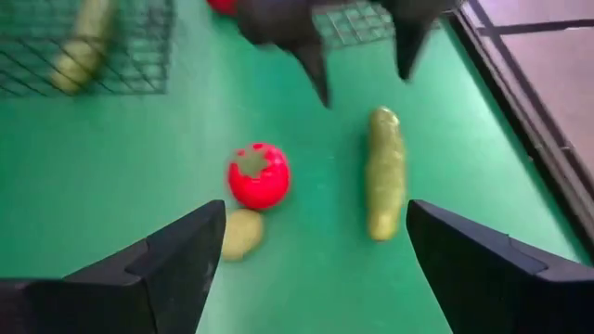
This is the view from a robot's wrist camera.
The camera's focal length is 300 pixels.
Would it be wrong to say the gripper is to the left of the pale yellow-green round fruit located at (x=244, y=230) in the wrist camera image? Yes
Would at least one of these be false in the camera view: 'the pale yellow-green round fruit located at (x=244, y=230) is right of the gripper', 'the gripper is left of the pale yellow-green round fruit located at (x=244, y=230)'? Yes
